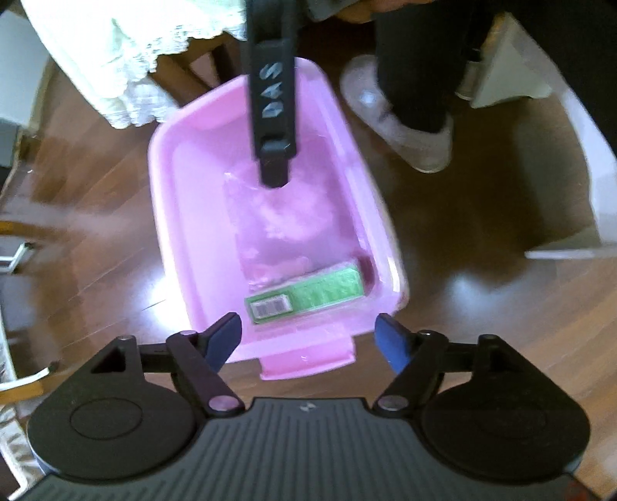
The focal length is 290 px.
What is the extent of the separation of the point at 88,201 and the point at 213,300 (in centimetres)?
79.1

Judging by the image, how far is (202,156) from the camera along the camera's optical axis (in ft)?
0.966

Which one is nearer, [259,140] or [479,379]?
[479,379]

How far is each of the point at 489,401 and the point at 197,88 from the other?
0.580 m

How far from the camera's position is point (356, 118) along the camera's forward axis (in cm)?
50.5

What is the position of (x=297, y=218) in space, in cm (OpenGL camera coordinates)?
(-1.4, 3.6, -32.0)

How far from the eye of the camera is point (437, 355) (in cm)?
7.9

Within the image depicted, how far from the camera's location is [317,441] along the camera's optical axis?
49 millimetres

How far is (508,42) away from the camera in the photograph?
0.252 metres

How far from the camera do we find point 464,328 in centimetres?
45.6

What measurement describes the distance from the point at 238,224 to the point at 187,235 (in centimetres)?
9.3

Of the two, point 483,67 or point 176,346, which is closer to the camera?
point 176,346

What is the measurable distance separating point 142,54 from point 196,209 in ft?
0.826

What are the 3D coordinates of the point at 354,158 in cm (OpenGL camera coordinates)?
(3.0, 6.4, -19.1)

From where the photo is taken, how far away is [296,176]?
1.061 ft

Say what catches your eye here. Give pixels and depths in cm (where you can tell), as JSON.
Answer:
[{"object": "pink plastic bin", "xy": [170, 216], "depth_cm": 23.4}, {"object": "lace-edged cloth", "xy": [116, 66]}]

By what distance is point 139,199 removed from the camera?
64.0cm

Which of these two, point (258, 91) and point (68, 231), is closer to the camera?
point (258, 91)
